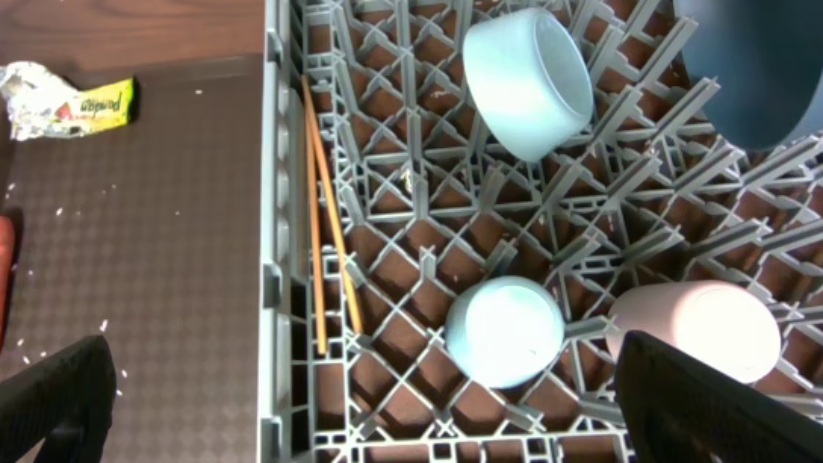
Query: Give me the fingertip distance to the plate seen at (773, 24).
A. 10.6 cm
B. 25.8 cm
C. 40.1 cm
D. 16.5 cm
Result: C. 40.1 cm
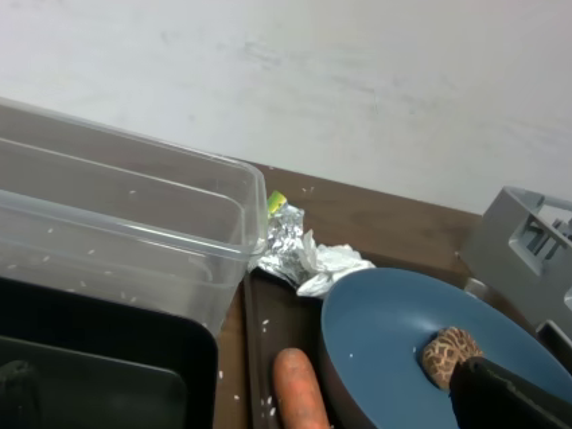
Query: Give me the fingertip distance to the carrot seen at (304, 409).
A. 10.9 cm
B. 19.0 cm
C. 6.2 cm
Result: B. 19.0 cm
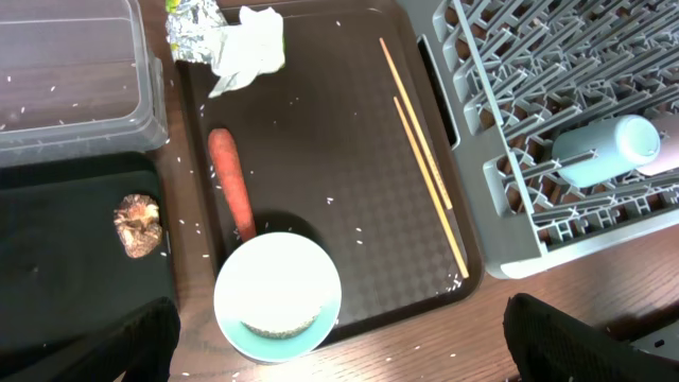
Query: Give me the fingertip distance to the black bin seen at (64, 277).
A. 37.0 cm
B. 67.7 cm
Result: A. 37.0 cm
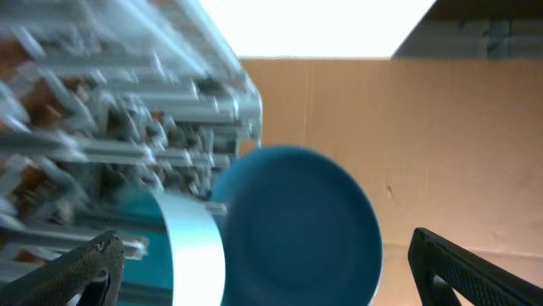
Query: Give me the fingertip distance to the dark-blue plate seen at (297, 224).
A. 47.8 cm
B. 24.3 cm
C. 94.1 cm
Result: B. 24.3 cm
